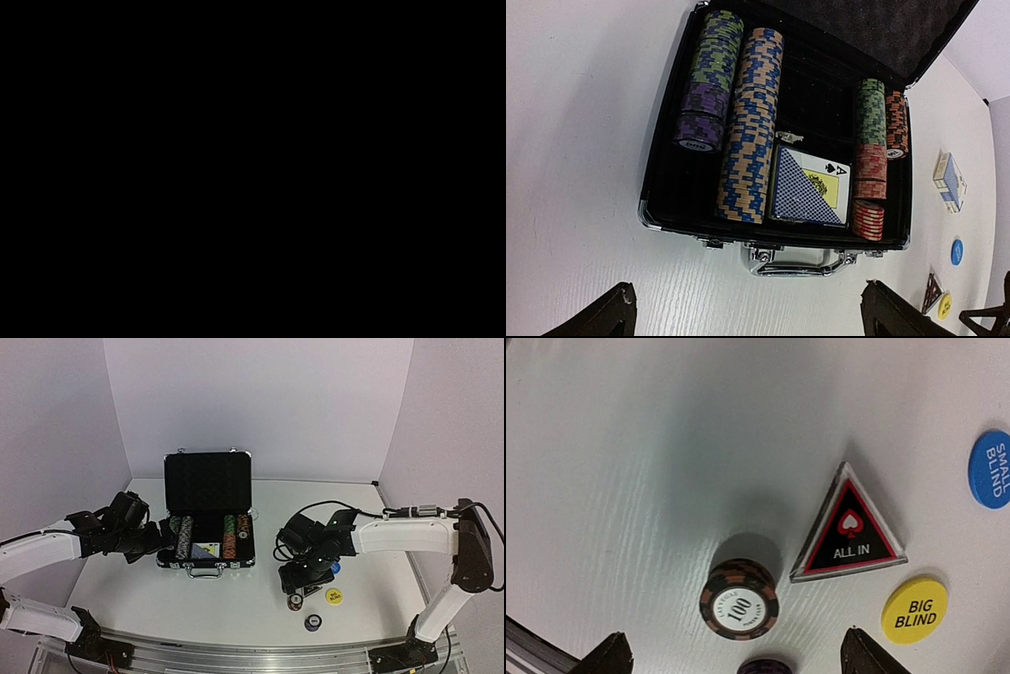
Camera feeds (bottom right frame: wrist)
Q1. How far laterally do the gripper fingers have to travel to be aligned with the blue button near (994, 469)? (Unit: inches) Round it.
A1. 6 inches to the right

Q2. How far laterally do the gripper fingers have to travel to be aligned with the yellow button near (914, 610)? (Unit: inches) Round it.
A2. 5 inches to the right

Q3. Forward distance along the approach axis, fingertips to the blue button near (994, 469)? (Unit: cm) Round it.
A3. About 7 centimeters

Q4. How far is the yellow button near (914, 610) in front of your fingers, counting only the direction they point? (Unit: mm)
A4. About 49 millimeters

